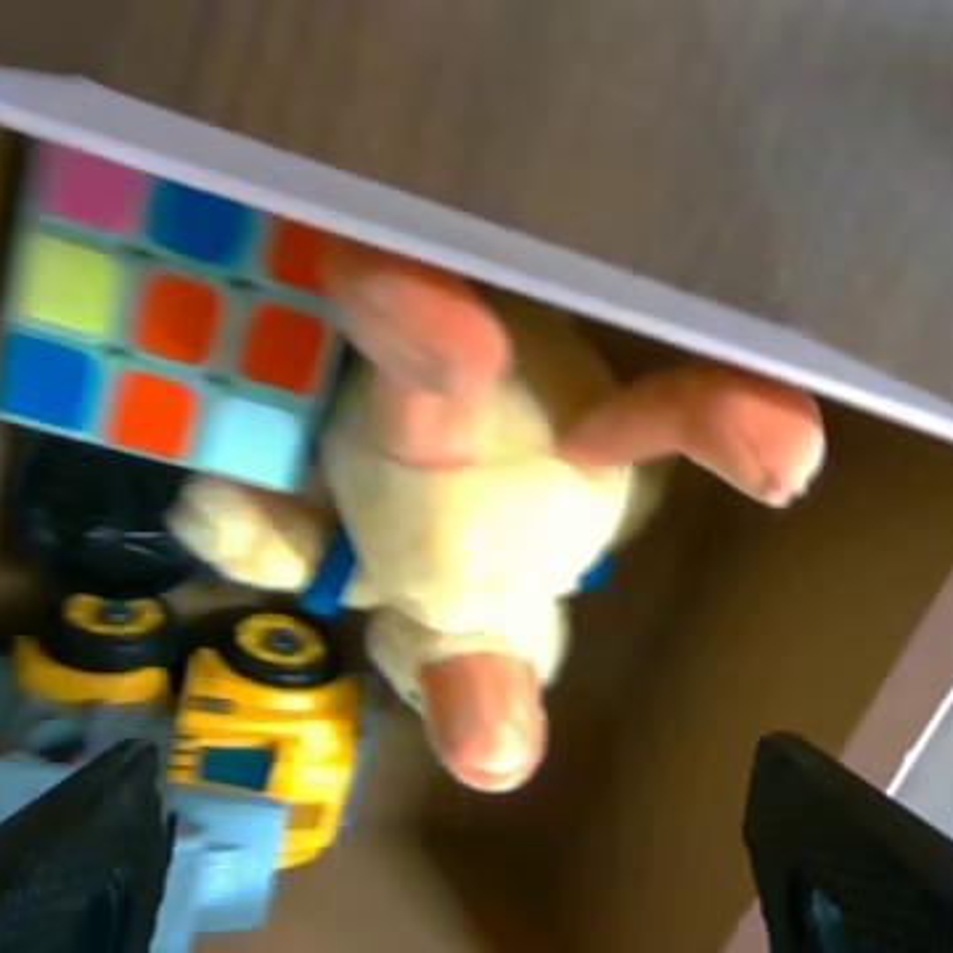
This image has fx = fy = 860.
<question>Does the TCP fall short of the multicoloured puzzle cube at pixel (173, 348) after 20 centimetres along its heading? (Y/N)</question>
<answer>N.</answer>
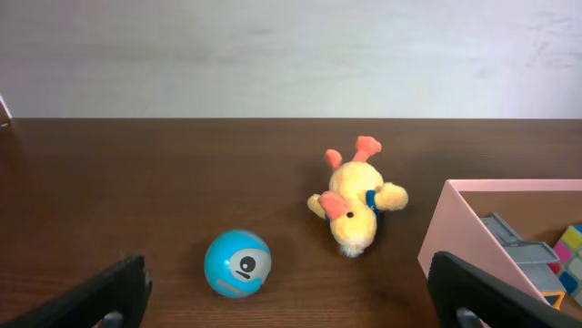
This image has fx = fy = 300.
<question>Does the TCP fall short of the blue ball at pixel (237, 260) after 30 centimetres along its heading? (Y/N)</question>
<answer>N.</answer>
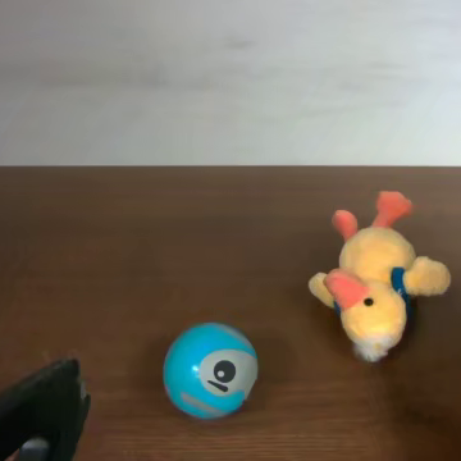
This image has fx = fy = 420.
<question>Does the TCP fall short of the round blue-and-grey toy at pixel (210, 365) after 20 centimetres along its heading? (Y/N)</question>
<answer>N.</answer>
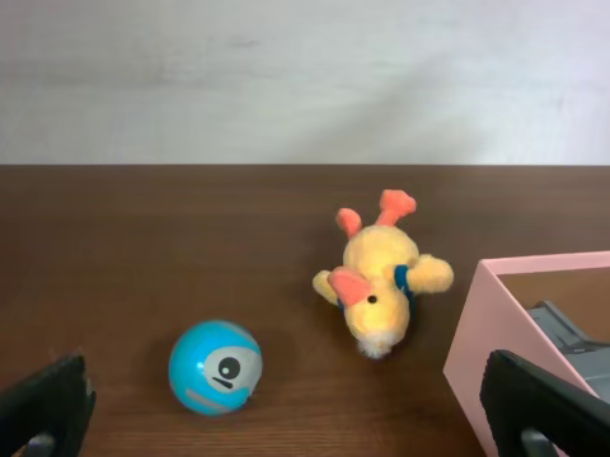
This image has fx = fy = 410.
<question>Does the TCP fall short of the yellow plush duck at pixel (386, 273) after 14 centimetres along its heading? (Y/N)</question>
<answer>Y.</answer>
